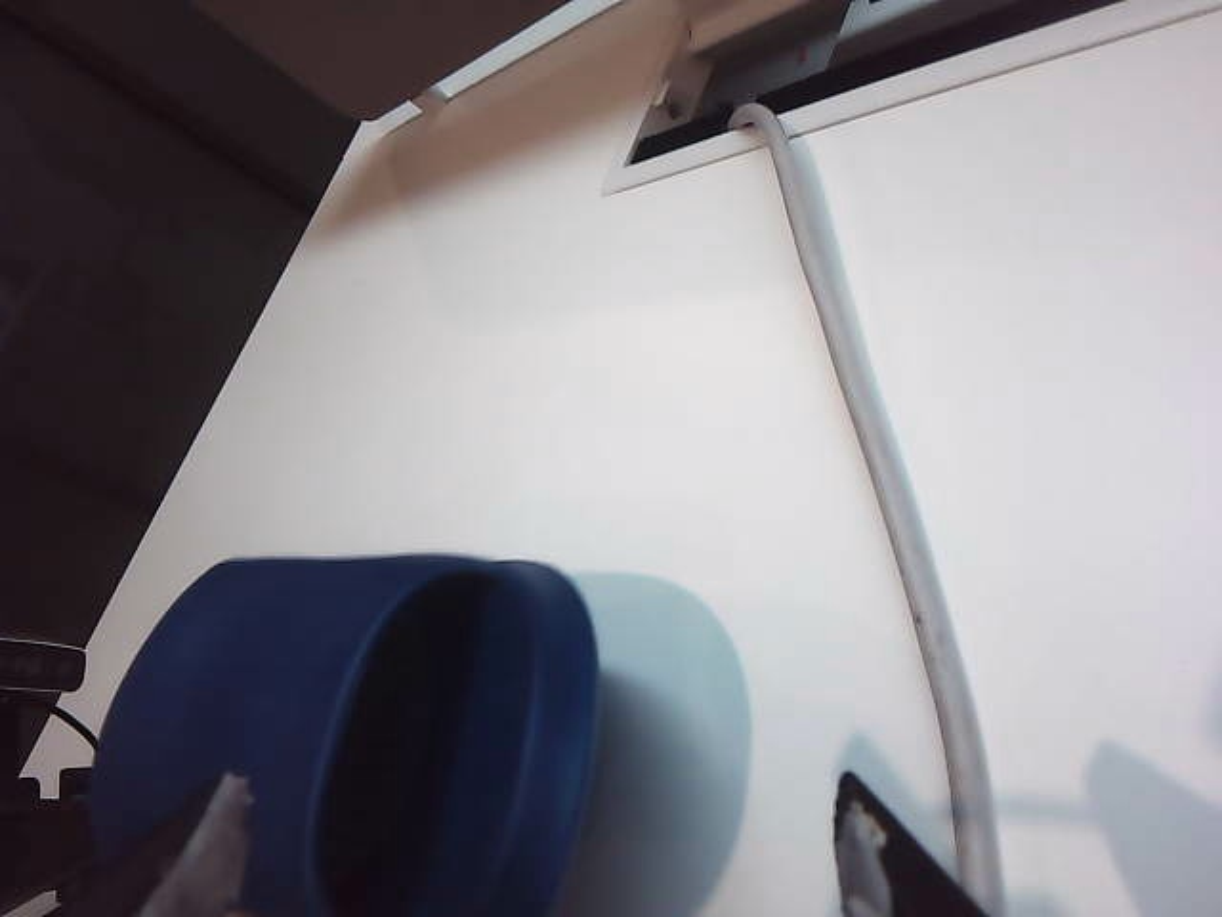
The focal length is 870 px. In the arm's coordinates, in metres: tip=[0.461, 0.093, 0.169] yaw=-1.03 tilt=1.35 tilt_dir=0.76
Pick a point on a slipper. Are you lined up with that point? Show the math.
Slipper: at (289, 709)
Going straight down, the gripper lands: below the picture
Offset right in the picture ≈ -0.125 m
Offset up in the picture ≈ 0.056 m
Picture right, in the arm's axes = (cos(yaw), sin(yaw)) = (cos(-1.03), sin(-1.03)) = (0.515, -0.857)
Picture up, in the arm's axes = (-sin(yaw), cos(yaw)) = (0.857, 0.515)
Move = offset right × picture right + offset up × picture up = -0.125 × (0.515, -0.857) + 0.056 × (0.857, 0.515) = (-0.016, 0.136) m
Target = tip + move = (0.461, 0.093) + (-0.016, 0.136) = (0.445, 0.229) m
Distance to move = √((-0.016)² + 0.136²) = 0.137 m
Lined up (within 0.02 m)? 0.137 ≥ 0.02, so no
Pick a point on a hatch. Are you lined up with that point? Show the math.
Hatch: at (726, 98)
Going straight down, the gripper lands: below the picture
Offset right in the picture ≈ -0.027 m
Offset up in the picture ≈ 0.337 m
Picture right, in the arm's axes = (cos(yaw), sin(yaw)) = (cos(-1.03), sin(-1.03)) = (0.515, -0.857)
Picture up, in the arm's axes = (-sin(yaw), cos(yaw)) = (0.857, 0.515)
Move = offset right × picture right + offset up × picture up = -0.027 × (0.515, -0.857) + 0.337 × (0.857, 0.515) = (0.275, 0.197) m
Target = tip + move = (0.461, 0.093) + (0.275, 0.197) = (0.736, 0.290) m
Distance to move = √(0.275² + 0.197²) = 0.338 m
Lined up (within 0.02 m)? 0.338 ≥ 0.02, so no
